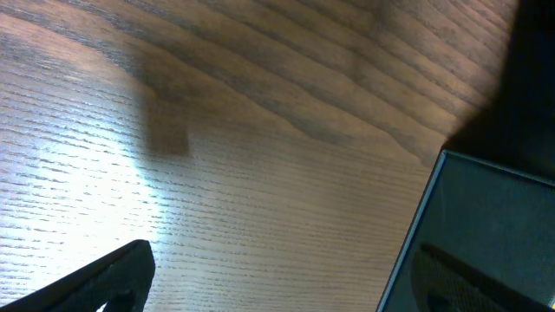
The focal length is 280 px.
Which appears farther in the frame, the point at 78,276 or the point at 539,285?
the point at 539,285

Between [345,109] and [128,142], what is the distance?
111mm

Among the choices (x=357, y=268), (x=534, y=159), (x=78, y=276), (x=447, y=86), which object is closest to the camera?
(x=78, y=276)

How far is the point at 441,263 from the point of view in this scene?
0.078m

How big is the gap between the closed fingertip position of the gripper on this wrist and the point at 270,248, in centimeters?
7.7

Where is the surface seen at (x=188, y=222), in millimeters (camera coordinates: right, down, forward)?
(-48, 35, 149)

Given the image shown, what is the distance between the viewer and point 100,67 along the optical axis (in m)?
0.117

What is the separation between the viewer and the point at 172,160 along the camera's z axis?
0.137 meters

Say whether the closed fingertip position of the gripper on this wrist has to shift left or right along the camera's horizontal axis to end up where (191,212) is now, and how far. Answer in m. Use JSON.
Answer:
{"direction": "left", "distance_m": 0.045}

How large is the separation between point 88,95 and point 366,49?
135 mm

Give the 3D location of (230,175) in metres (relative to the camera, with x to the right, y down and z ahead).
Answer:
(-0.026, 0.010, 0.148)

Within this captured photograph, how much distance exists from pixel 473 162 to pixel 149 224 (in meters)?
0.183

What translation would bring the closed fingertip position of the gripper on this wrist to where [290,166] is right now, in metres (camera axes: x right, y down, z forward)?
(0.007, -0.028, 0.061)

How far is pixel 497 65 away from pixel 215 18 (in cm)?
17.6

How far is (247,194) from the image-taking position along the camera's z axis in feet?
0.505

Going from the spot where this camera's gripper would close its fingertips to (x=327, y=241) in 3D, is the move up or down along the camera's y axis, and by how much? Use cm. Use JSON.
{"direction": "down", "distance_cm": 2.1}

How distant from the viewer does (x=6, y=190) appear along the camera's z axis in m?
0.120

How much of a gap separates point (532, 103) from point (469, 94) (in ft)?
0.198

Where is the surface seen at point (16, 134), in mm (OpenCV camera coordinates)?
(-109, -9, 115)

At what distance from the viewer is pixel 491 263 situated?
0.153 metres

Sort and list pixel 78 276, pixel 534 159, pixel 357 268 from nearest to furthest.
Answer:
pixel 78 276 < pixel 357 268 < pixel 534 159

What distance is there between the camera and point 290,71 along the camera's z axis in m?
0.141

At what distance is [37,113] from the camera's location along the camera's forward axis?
4.54 inches

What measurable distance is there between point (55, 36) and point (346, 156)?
0.480ft

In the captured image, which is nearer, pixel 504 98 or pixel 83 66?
pixel 83 66

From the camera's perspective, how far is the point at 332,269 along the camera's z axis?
18.8 cm
